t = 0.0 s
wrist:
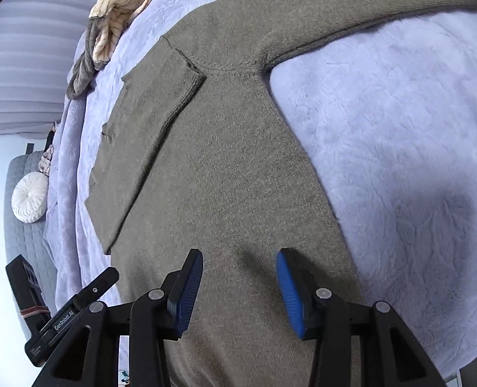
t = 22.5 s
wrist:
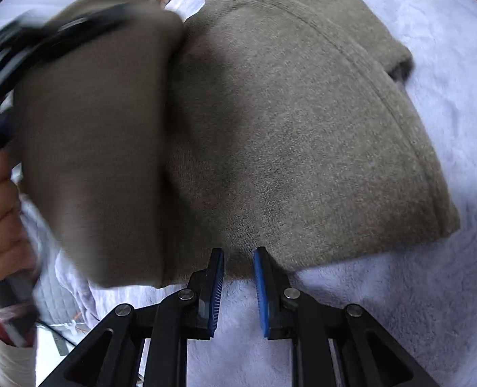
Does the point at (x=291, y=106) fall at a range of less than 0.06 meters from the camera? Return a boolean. false
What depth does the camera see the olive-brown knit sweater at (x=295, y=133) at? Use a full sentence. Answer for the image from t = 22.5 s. Relative to the camera, the olive-brown knit sweater at (x=295, y=133) sits at a depth of 0.104 meters.
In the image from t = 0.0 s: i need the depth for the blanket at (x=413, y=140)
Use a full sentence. Relative to the camera, the blanket at (x=413, y=140) sits at a depth of 0.084 meters.
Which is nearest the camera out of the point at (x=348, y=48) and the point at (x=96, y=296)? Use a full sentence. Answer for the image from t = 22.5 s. Measured from the camera, the closer of the point at (x=348, y=48) and the point at (x=96, y=296) is the point at (x=348, y=48).
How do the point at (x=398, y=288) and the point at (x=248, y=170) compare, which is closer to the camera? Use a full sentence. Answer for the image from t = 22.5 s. Between the point at (x=248, y=170) and the point at (x=398, y=288), the nearer to the camera turns out to be the point at (x=398, y=288).
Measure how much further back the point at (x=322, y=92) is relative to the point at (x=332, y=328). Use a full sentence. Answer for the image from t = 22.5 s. The depth of the point at (x=322, y=92) minus the depth of the point at (x=332, y=328) comes out to 0.036 meters.
